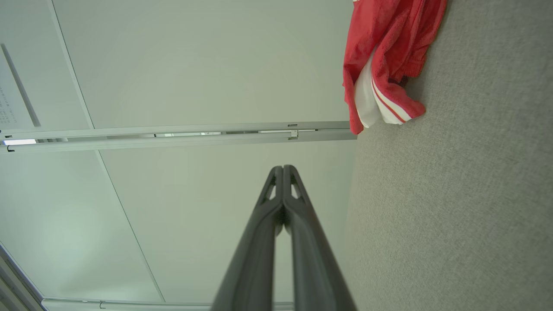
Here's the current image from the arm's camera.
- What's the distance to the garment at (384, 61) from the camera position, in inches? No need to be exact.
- 8 inches
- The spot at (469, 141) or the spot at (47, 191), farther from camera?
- The spot at (47, 191)
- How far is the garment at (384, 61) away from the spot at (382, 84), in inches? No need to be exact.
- 1 inch
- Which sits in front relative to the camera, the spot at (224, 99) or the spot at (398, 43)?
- The spot at (398, 43)
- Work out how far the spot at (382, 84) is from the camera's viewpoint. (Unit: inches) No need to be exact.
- 8 inches
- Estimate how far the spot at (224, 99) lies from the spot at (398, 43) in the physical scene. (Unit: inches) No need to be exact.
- 24 inches
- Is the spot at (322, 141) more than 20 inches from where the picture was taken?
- Yes
